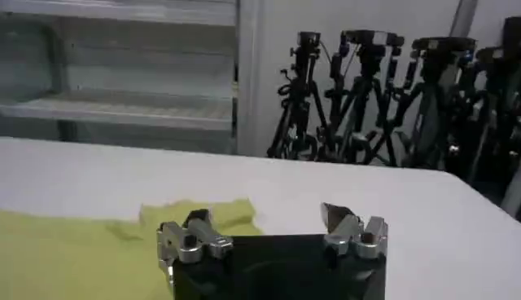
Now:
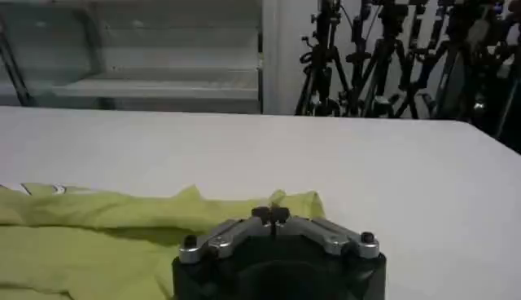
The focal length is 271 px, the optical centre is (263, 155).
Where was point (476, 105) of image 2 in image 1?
[451, 148]
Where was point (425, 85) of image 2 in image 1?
[401, 123]
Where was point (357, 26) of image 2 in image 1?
[336, 62]
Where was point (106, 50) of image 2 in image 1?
[70, 69]
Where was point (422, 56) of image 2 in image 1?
[398, 96]
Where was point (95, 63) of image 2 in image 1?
[57, 82]
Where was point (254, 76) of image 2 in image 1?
[228, 105]
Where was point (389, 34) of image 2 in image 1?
[367, 72]
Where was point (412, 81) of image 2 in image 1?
[388, 119]
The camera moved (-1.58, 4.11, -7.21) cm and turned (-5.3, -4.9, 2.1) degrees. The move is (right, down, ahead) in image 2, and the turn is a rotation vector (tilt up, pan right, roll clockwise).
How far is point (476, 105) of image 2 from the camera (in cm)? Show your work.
Match in image 1: (451, 148)
Lens distortion: small
With the camera's turn undone = (451, 148) rotated by (5.3, 4.9, -2.1) degrees = (488, 114)
Shift in x = 488 − 476 = 12 px
Pixels from centre = 488 − 263 = 225 px
Depth = (focal length × move right − pixels from centre × move ahead) / shift = (271 × (-1.58) − 225 × (-7.21)) / 12 = (-428.18 − (-1622.25)) / 12 = 1194.07 / 12 = 99.5 cm
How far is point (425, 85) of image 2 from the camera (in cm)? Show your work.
Match in image 1: (401, 123)
Lens distortion: small
With the camera's turn undone = (401, 123) rotated by (5.3, 4.9, -2.1) degrees = (432, 89)
Shift in x = 432 − 425 = 7 px, too small to triangulate
Depth by eye ≈ 129.0 cm
